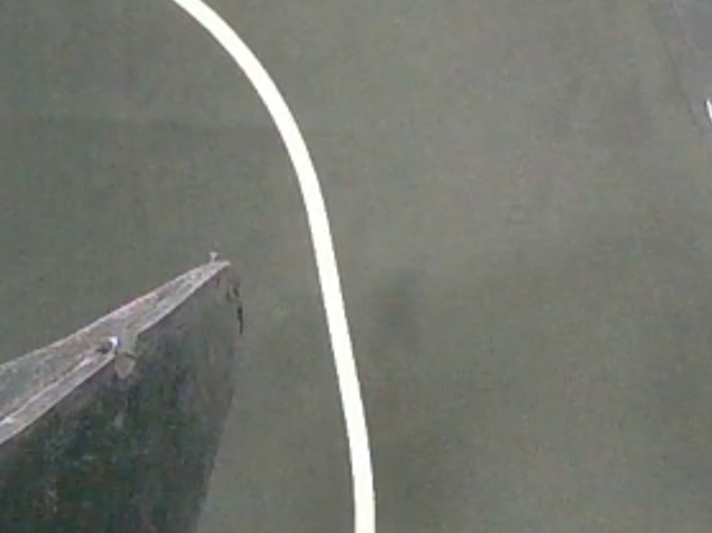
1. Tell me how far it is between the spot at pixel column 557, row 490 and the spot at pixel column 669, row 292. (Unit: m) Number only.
0.051
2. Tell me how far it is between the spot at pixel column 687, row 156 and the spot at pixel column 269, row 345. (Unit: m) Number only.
0.109
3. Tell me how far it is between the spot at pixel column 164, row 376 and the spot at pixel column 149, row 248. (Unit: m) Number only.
0.135
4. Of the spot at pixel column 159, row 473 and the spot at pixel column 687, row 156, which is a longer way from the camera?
spot at pixel column 687, row 156
